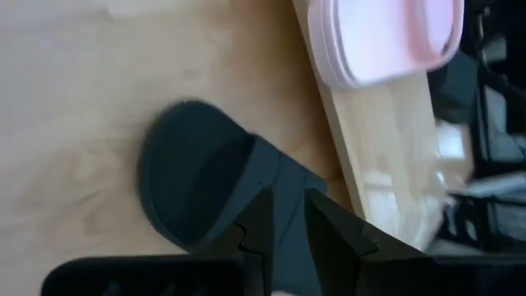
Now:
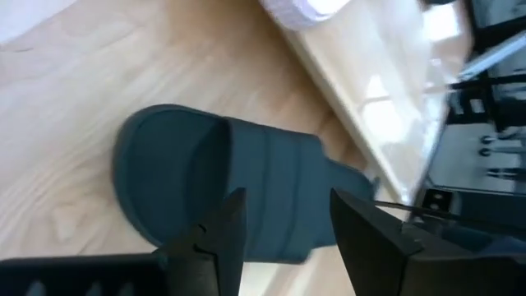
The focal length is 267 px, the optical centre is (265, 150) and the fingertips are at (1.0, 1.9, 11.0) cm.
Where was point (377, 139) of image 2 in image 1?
[375, 220]
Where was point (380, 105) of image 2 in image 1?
[383, 192]
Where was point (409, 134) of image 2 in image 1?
[403, 224]
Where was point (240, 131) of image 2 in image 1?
[260, 148]
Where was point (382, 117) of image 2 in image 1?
[383, 203]
